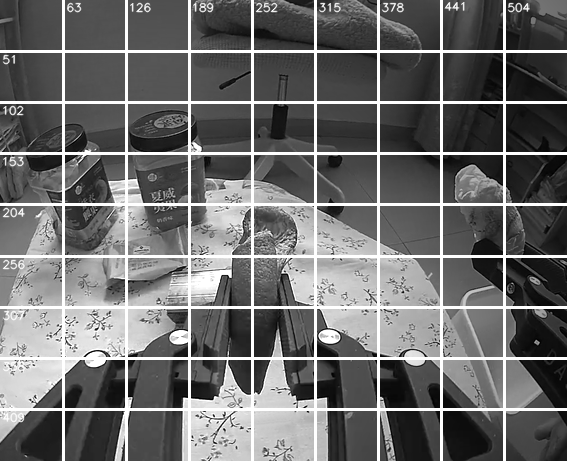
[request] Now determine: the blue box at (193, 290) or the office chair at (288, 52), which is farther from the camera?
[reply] the office chair
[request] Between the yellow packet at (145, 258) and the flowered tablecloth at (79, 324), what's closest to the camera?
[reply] the flowered tablecloth
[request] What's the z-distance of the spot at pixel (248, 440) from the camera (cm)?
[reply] around 21.1cm
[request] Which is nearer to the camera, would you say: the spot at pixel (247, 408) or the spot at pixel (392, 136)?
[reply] the spot at pixel (247, 408)
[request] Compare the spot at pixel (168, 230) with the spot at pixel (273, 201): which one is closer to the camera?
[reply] the spot at pixel (168, 230)
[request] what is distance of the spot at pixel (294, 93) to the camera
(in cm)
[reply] around 119.1cm
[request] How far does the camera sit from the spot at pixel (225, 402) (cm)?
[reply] around 23.7cm
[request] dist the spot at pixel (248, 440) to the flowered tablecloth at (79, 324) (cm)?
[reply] around 23.7cm
